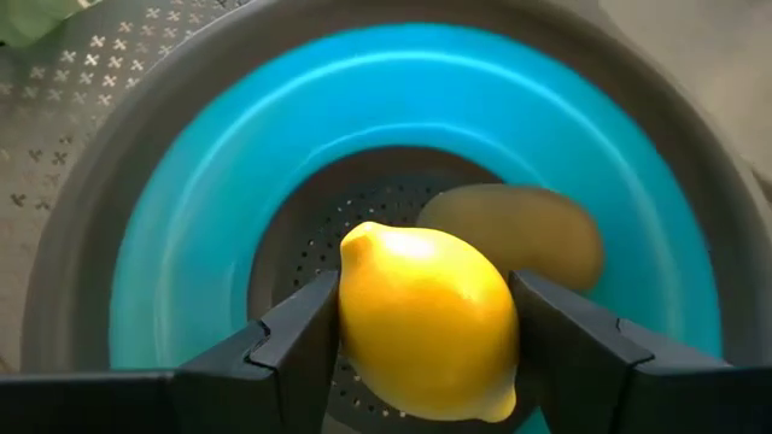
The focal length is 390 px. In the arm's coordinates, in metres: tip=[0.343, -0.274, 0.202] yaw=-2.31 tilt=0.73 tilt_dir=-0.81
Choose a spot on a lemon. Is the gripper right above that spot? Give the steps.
Lemon: pixel (430, 320)
Spot straight below the gripper: (432, 283)
Gap right in the image ≈ -0.003 m
Gap up in the image ≈ -0.013 m
Image right, in the arm's axes = (cos(yaw), sin(yaw)) = (cos(-2.31), sin(-2.31)) = (-0.674, -0.739)
Image up, in the arm's axes = (-sin(yaw), cos(yaw)) = (0.739, -0.674)
Move = gap right · image right + gap up · image up = -0.003 · (-0.674, -0.739) + (-0.013) · (0.739, -0.674) = (-0.008, 0.011) m
New position = tip + move = (0.343, -0.274) + (-0.008, 0.011) = (0.335, -0.263) m
Distance to move = √((-0.008)² + 0.011²) = 0.014 m
Lined up (within 0.02 m)? 0.014 < 0.02, so yes
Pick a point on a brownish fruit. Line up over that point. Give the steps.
Brownish fruit: pixel (530, 229)
Spot straight below the gripper: (432, 283)
Gap right in the image ≈ 0.038 m
Gap up in the image ≈ 0.022 m
Image right, in the arm's axes = (cos(yaw), sin(yaw)) = (cos(-2.31), sin(-2.31)) = (-0.674, -0.739)
Image up, in the arm's axes = (-sin(yaw), cos(yaw)) = (0.739, -0.674)
Move = gap right · image right + gap up · image up = 0.038 · (-0.674, -0.739) + 0.022 · (0.739, -0.674) = (-0.009, -0.043) m
New position = tip + move = (0.343, -0.274) + (-0.009, -0.043) = (0.334, -0.317) m
Distance to move = √((-0.009)² + (-0.043)²) = 0.044 m
Lined up before moving (within 0.02 m)? 0.044 ≥ 0.02, so no
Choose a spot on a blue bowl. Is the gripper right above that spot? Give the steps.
Blue bowl: pixel (181, 217)
Spot straight below the gripper: (432, 283)
Gap right in the image ≈ -0.077 m
Gap up in the image ≈ 0.022 m
Image right, in the arm's axes = (cos(yaw), sin(yaw)) = (cos(-2.31), sin(-2.31)) = (-0.674, -0.739)
Image up, in the arm's axes = (-sin(yaw), cos(yaw)) = (0.739, -0.674)
Move = gap right · image right + gap up · image up = -0.077 · (-0.674, -0.739) + 0.022 · (0.739, -0.674) = (0.068, 0.042) m
New position = tip + move = (0.343, -0.274) + (0.068, 0.042) = (0.411, -0.232) m
Distance to move = √(0.068² + 0.042²) = 0.080 m
Lined up (within 0.02 m)? 0.080 ≥ 0.02, so no
